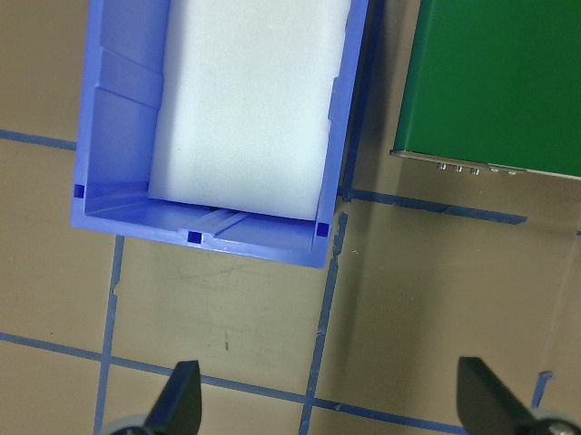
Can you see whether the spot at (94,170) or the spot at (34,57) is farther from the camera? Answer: The spot at (34,57).
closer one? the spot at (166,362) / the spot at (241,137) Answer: The spot at (241,137).
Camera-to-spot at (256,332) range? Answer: 47.1 cm.
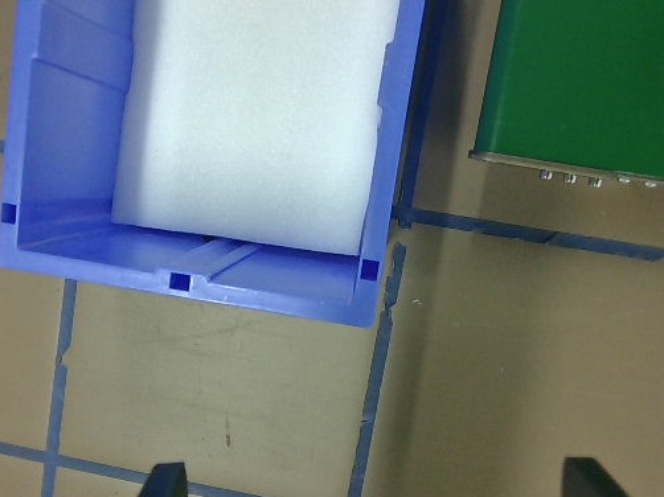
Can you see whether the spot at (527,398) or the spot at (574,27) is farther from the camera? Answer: The spot at (527,398).
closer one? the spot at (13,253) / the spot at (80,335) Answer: The spot at (13,253).
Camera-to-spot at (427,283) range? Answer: 44.0 cm.
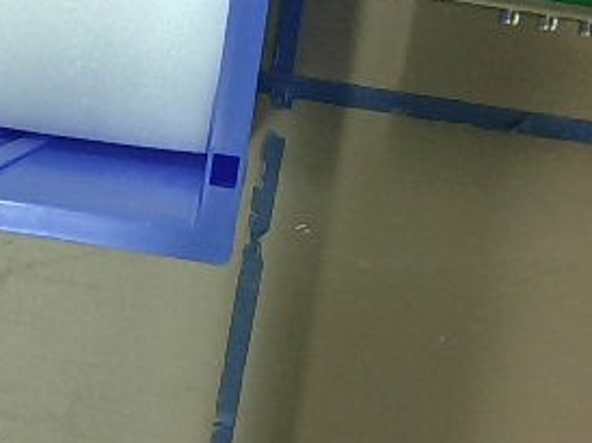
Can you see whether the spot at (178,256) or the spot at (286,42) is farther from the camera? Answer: The spot at (286,42).
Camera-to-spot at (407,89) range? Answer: 44.0 cm.
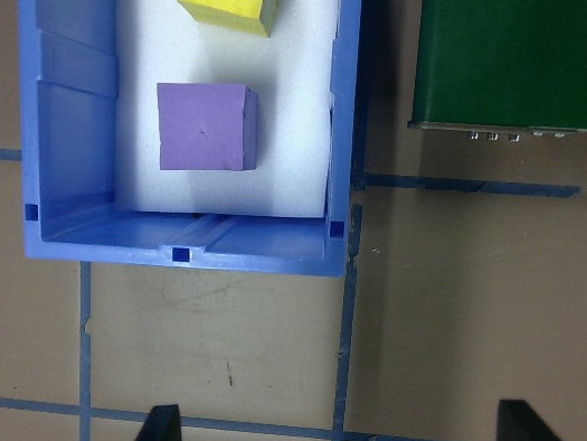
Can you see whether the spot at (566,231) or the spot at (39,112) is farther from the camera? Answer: The spot at (566,231).
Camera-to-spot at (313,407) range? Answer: 47.6 cm.
